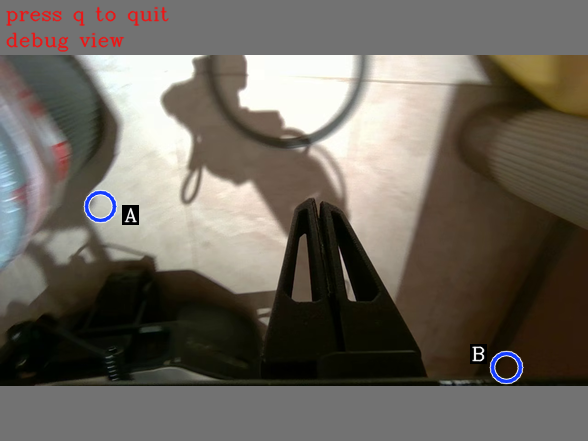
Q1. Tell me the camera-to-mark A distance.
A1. 51.5 centimetres.

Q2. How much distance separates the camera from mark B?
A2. 90.6 centimetres.

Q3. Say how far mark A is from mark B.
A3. 118.4 centimetres.

